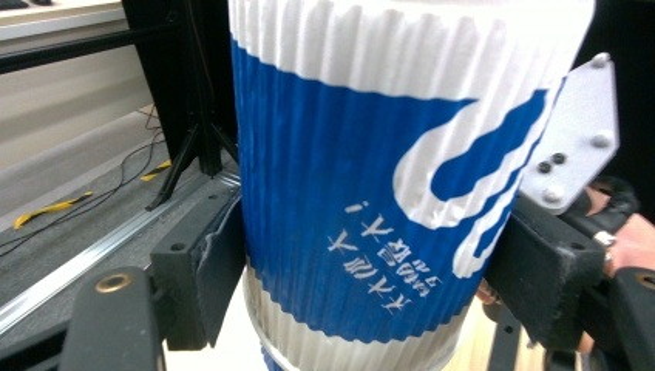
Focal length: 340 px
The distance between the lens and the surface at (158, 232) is 1.4 meters.
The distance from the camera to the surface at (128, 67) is 1.6 meters.
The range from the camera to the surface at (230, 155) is 1.6 meters.
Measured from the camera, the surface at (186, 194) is 1.6 meters away.
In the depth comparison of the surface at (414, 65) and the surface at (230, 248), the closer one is the surface at (414, 65).
